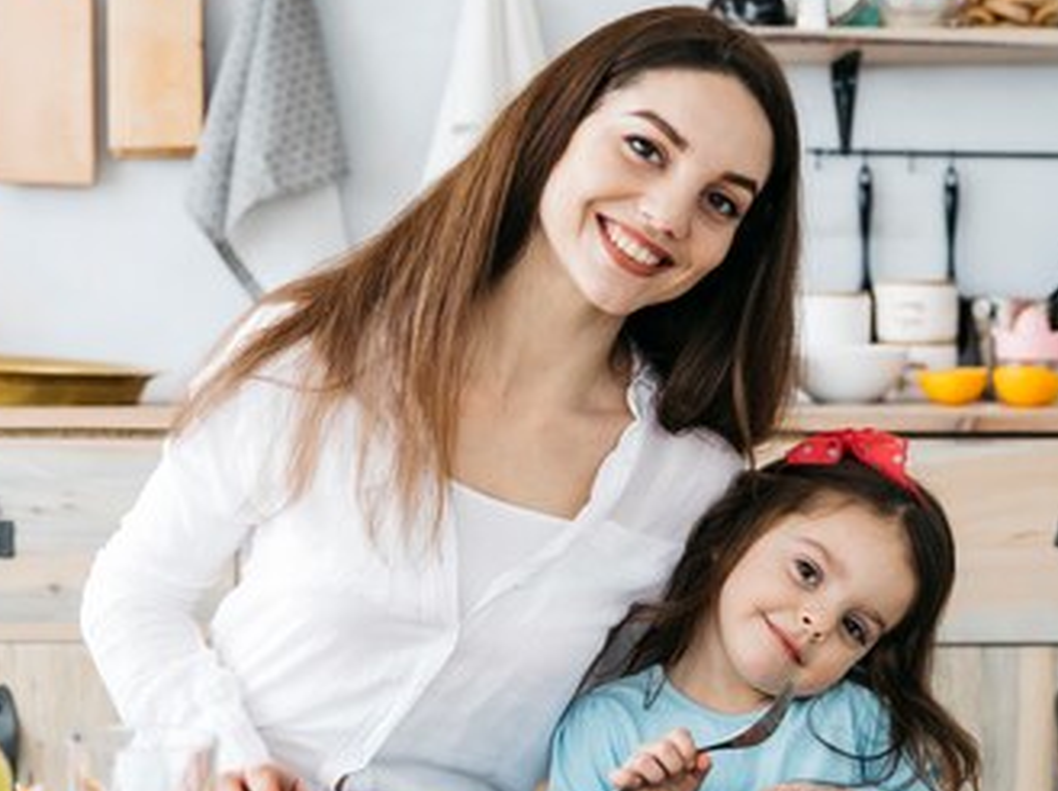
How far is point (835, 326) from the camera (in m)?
3.029
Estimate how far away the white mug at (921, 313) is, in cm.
304.3
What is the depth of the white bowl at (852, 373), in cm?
282.0
